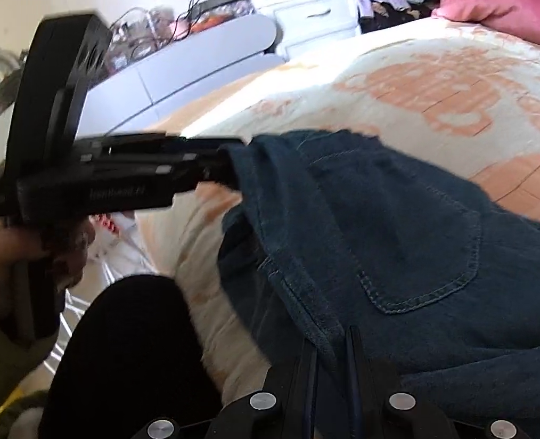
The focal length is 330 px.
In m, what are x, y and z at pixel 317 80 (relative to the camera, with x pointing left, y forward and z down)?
(-0.071, 0.514, -0.236)

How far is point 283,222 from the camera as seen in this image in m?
0.15

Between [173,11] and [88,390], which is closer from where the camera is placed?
[88,390]

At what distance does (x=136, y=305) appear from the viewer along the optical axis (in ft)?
0.82

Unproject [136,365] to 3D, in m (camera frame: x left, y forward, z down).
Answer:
(0.103, 0.210, 0.102)

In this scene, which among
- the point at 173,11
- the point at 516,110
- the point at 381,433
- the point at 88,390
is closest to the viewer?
the point at 381,433

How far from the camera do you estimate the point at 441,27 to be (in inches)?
27.43

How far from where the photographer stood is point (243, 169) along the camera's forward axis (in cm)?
18.0

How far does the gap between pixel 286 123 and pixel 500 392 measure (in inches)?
14.66

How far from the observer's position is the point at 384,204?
17.8 centimetres

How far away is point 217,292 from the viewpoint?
0.798 feet

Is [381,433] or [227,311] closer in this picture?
[381,433]

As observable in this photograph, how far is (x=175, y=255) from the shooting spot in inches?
11.75

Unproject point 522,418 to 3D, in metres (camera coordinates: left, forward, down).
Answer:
(-0.096, 0.080, 0.076)

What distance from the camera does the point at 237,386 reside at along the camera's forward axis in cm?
19.0

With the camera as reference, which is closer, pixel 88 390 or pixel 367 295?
pixel 367 295

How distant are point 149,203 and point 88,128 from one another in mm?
1179

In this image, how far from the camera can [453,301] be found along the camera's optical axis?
0.13m

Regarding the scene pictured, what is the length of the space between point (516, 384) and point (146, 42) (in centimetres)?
160.7

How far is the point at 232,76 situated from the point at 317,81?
885 millimetres

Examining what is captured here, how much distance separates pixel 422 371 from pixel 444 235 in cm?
7.6

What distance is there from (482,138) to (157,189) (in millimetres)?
299

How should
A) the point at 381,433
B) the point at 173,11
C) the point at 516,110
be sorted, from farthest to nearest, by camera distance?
1. the point at 173,11
2. the point at 516,110
3. the point at 381,433
